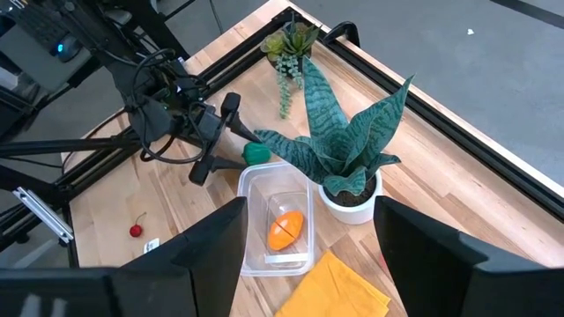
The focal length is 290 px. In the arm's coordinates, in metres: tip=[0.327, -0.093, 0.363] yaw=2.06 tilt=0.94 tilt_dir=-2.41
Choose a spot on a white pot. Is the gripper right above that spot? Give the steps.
White pot: pixel (355, 215)
Where the gripper would land: (376, 296)
Gap right in the image: about -0.011 m
Gap up in the image: about 0.107 m
Image right, in the arm's axes = (cos(yaw), sin(yaw)) = (cos(2.06), sin(2.06)) = (-0.470, 0.883)
Image up, in the arm's axes = (-sin(yaw), cos(yaw)) = (-0.883, -0.470)
Move = gap right * image right + gap up * image up = -0.011 * (-0.470, 0.883) + 0.107 * (-0.883, -0.470) = (-0.089, -0.060) m
Target = tip + move = (0.327, -0.093) + (-0.089, -0.060) = (0.238, -0.153) m
Length of the move = sqrt((-0.089)^2 + (-0.060)^2) = 0.107 m
Lined up (within 0.02 m)? 0.107 >= 0.02, so no
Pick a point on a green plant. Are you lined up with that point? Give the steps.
Green plant: pixel (351, 158)
Where the gripper would land: (376, 296)
Gap right in the image: about 0.001 m
Gap up in the image: about 0.138 m
Image right, in the arm's axes = (cos(yaw), sin(yaw)) = (cos(2.06), sin(2.06)) = (-0.470, 0.883)
Image up, in the arm's axes = (-sin(yaw), cos(yaw)) = (-0.883, -0.470)
Move = gap right * image right + gap up * image up = 0.001 * (-0.470, 0.883) + 0.138 * (-0.883, -0.470) = (-0.122, -0.064) m
Target = tip + move = (0.327, -0.093) + (-0.122, -0.064) = (0.205, -0.157) m
Length of the move = sqrt((-0.122)^2 + (-0.064)^2) = 0.138 m
Lined up (within 0.02 m)? 0.138 >= 0.02, so no
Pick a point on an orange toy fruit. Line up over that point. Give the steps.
Orange toy fruit: pixel (285, 228)
Where the gripper would land: (376, 296)
Gap right in the image: about -0.128 m
Gap up in the image: about 0.103 m
Image right, in the arm's axes = (cos(yaw), sin(yaw)) = (cos(2.06), sin(2.06)) = (-0.470, 0.883)
Image up, in the arm's axes = (-sin(yaw), cos(yaw)) = (-0.883, -0.470)
Move = gap right * image right + gap up * image up = -0.128 * (-0.470, 0.883) + 0.103 * (-0.883, -0.470) = (-0.031, -0.161) m
Target = tip + move = (0.327, -0.093) + (-0.031, -0.161) = (0.296, -0.254) m
Length of the move = sqrt((-0.031)^2 + (-0.161)^2) = 0.164 m
Lined up before moving (within 0.02 m)? 0.164 >= 0.02, so no
